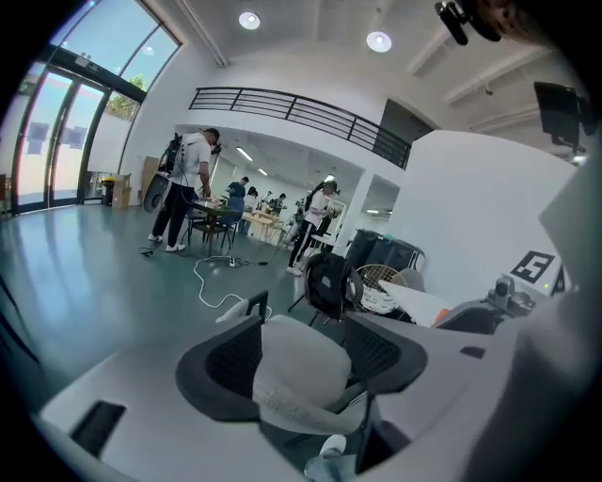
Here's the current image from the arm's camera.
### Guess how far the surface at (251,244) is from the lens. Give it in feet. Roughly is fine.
10 feet

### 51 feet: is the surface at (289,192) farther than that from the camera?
No

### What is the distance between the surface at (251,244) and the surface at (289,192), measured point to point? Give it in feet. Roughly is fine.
13 feet

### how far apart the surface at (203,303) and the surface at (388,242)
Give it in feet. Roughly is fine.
7 feet

